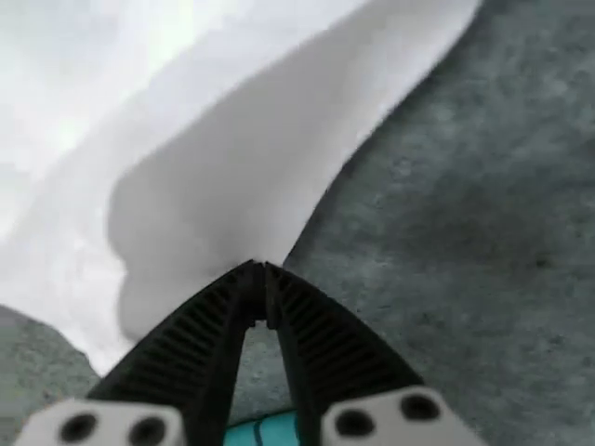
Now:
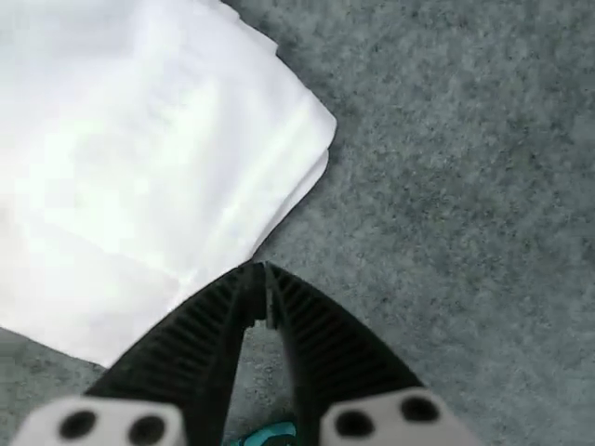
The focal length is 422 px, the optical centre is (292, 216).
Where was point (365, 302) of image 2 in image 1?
[507, 270]
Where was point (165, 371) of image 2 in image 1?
on the gripper
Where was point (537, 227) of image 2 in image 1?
out of view
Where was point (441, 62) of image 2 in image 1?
out of view
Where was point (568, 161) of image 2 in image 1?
out of view
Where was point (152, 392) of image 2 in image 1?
on the gripper
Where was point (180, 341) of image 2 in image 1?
on the gripper
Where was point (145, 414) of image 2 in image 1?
on the gripper
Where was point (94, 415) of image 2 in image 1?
on the gripper
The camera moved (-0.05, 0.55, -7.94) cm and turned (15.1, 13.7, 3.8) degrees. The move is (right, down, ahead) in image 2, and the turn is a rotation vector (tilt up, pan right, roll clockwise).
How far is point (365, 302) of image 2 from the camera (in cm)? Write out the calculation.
Match in image 1: (507, 270)
Lens distortion: small
Without the rotation = (507, 270) rotated by (-15.1, -13.7, -3.8) degrees = (407, 368)
Disparity in y = 368 - 302 = 66 px
Pixels from centre = 368 - 216 = 152 px
Depth = (focal length · move down - pixels from centre · move ahead) / disparity = (422 · 0.55 - 152 · (-7.94)) / 66 = (232.1 - (-1206.88)) / 66 = 1438.98 / 66 = 21.8 cm
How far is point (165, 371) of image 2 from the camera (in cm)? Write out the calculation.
Match in image 1: it moves with the camera, so can't triangulate
Depth ≈ 8.7 cm
